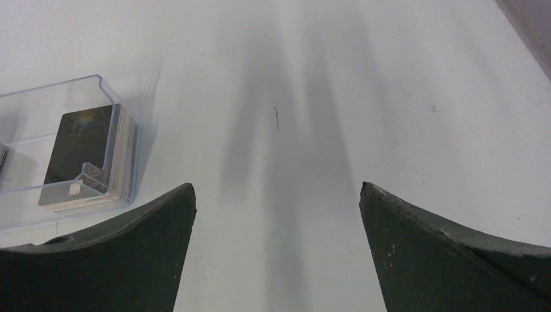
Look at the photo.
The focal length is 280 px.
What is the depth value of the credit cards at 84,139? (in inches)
Approximately 9.3 in
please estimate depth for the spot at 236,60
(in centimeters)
Approximately 30.4 cm
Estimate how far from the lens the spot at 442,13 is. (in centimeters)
Approximately 30.7 cm
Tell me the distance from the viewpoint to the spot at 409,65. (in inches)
Approximately 10.9 in
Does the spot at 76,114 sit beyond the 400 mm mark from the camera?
Nope
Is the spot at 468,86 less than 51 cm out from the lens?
Yep
